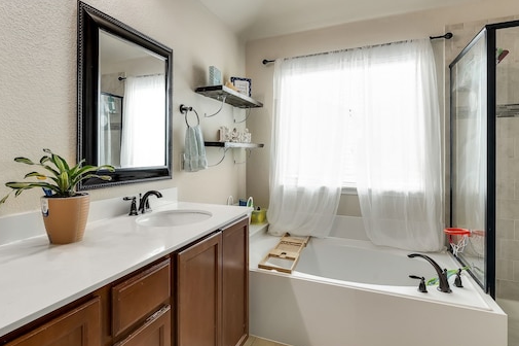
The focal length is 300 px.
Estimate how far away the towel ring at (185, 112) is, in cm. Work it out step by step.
Edge pixels: (180, 104), (198, 126)
Actual size ≈ 21.0 cm
Size in pixels = √((198 - 180)² + (126 - 104)²) = 28 px
Distance = focal length · actual size / size in pixels = 300 · 21.0 / 28 = 225.0 cm
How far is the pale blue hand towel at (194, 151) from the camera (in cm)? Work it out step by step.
Edge pixels: (195, 125), (194, 171)
Actual size ≈ 33.1 cm
Size in pixels = √((195 - 194)² + (171 - 125)²) = 46 px
Distance = focal length · actual size / size in pixels = 300 · 33.1 / 46 = 215.9 cm
